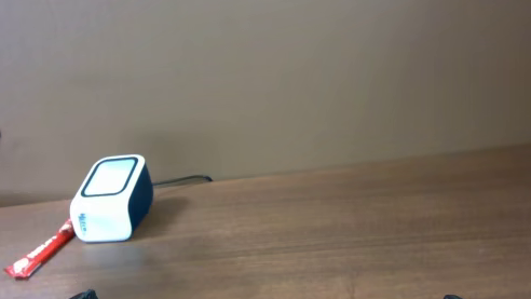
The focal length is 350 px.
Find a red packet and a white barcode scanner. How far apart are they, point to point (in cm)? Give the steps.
Red packet: pixel (21, 270), depth ≈ 45.2 cm
White barcode scanner: pixel (112, 201), depth ≈ 48.0 cm
Offset in the image plane ≈ 14.0 cm
Depth offset = 48.0 − 45.2 = 2.8 cm
Total distance = √(offset in the image plane² + depth offset²) = √(14.0² + 2.8²) = 14.3 cm
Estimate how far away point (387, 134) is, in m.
0.608
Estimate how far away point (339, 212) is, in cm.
49.1
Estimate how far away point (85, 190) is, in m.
0.506
